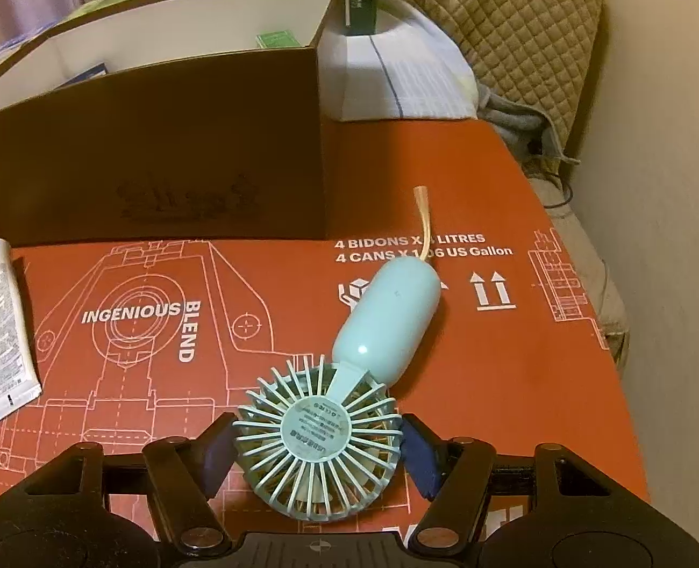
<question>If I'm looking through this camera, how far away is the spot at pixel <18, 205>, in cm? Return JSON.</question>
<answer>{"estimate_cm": 20.6}</answer>
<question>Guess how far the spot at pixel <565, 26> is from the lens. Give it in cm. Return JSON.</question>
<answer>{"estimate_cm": 55.0}</answer>
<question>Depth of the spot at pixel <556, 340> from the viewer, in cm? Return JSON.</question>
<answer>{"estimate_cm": 19.3}</answer>
